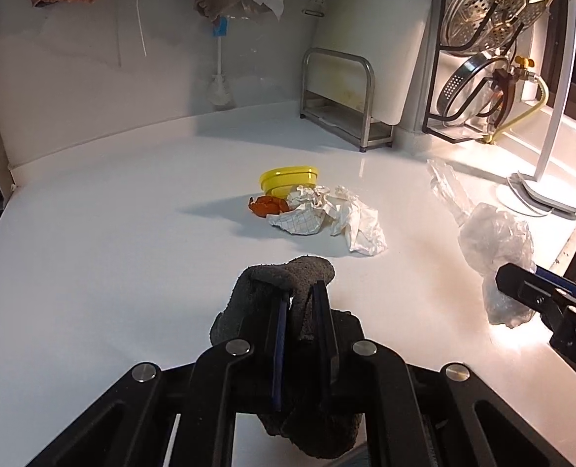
I'd like the distance from the camera to the metal rack @ (339, 101).
=> 53.9cm
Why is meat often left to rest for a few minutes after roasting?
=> Resting helps the meat hold on to its juices when it is cut.
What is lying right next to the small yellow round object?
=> A crumpled white piece of paper or plastic and an orange-brown scrap are lying next to it.
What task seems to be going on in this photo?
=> Clearing scraps off a counter
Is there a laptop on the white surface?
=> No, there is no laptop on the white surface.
